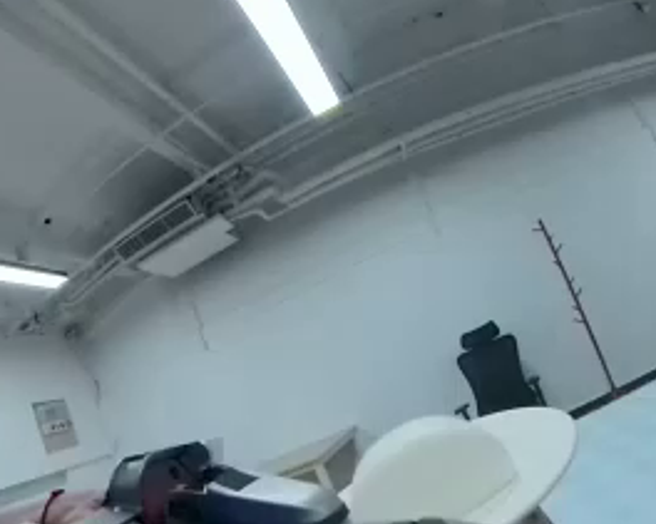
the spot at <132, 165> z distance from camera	3.29 meters
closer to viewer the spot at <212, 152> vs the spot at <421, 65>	the spot at <421, 65>
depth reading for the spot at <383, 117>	3.55 meters
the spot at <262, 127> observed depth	3.57 meters
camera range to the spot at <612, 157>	3.02 meters
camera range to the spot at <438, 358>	3.10 meters
